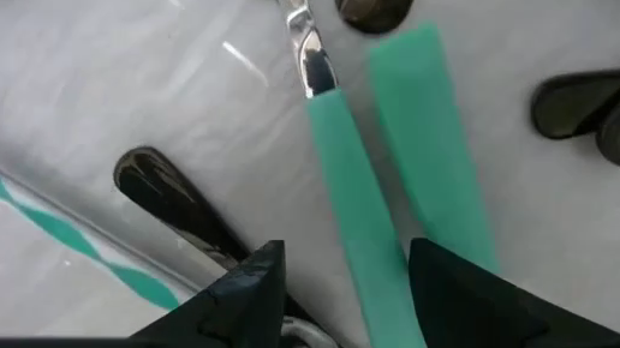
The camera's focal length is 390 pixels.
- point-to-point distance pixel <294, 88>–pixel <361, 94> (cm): 1.8
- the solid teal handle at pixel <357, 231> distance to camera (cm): 10.7
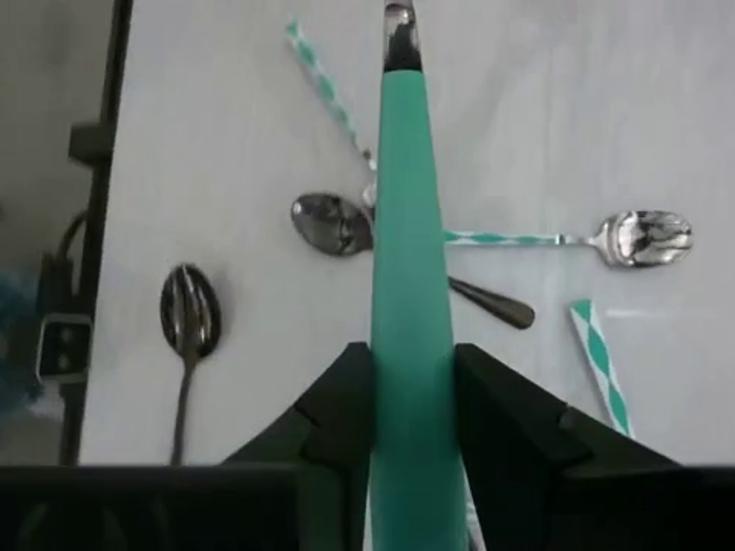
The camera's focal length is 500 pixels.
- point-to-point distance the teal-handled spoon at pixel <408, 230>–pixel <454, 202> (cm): 23.8
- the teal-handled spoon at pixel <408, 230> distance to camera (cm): 10.4
